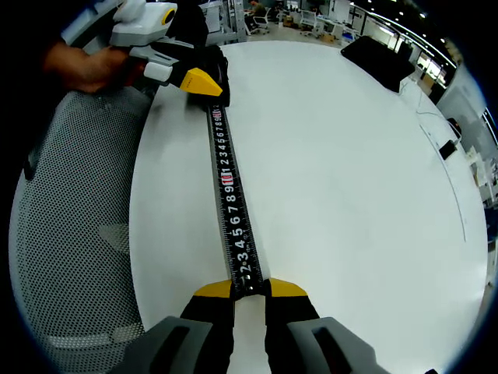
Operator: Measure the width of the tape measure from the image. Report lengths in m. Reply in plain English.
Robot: Approximately 0.022 meters.
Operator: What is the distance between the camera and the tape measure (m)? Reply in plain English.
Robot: Depth: 0.116 meters.
